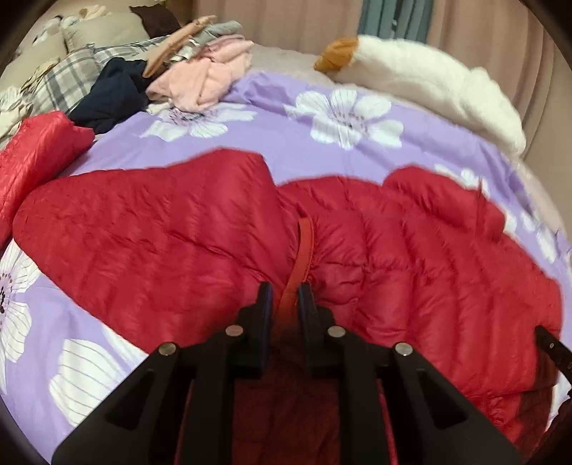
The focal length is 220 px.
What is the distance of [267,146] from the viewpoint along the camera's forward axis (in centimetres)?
28.2

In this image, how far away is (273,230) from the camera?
13.6 cm

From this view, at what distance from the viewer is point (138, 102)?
348 millimetres

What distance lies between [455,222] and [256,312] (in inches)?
8.17

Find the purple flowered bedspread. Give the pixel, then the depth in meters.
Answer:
(279, 118), 0.354 meters

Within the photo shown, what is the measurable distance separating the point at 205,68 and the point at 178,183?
0.386m

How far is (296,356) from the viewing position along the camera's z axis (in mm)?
109

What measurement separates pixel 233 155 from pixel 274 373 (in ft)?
0.482

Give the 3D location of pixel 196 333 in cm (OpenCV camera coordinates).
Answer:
(-4.9, 5.4, 10.3)

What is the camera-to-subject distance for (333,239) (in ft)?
0.486

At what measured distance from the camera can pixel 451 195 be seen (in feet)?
0.582

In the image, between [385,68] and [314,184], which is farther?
[385,68]

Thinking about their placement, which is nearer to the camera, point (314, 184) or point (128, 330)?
point (128, 330)

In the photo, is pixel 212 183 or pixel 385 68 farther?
pixel 385 68

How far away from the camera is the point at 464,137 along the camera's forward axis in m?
0.306

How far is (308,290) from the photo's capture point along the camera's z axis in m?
0.109

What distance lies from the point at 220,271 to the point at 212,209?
0.041 metres

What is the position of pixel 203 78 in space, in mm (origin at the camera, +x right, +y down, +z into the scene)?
(-177, -329, 354)
